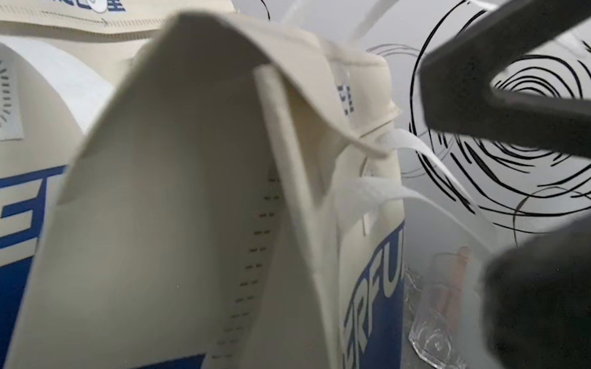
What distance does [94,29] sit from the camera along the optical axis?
0.663 feet

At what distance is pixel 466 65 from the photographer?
3.40 inches

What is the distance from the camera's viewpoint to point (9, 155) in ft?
0.559

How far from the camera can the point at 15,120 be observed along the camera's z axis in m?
0.172

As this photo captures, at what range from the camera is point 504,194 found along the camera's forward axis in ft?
2.039

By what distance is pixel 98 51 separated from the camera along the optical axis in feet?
0.671

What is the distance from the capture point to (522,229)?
621 millimetres
